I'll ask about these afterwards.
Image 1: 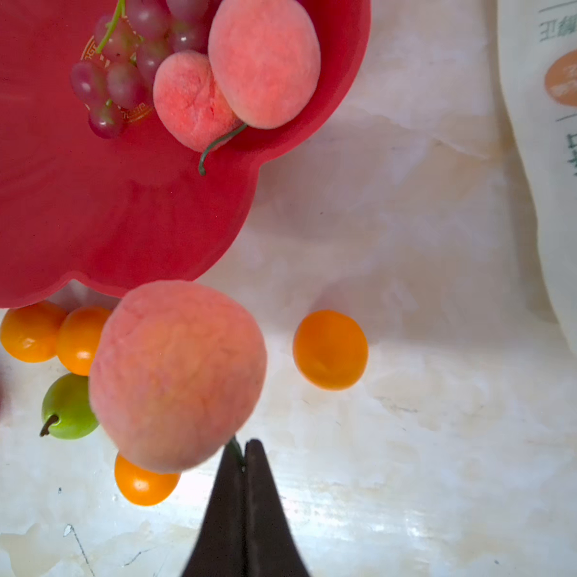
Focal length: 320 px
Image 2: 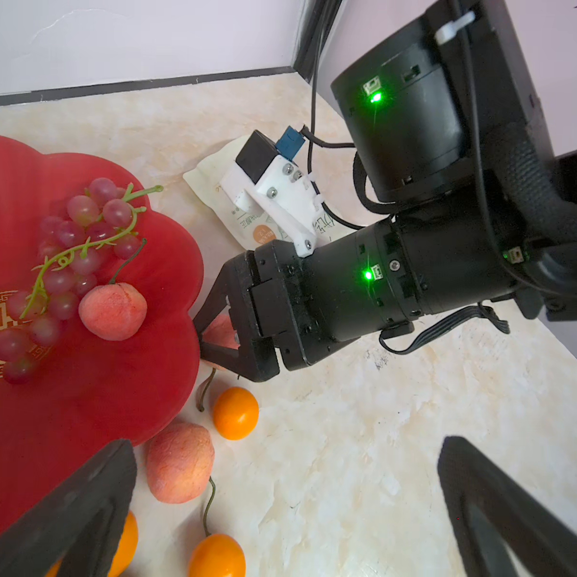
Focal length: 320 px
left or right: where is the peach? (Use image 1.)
left
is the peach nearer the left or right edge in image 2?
left
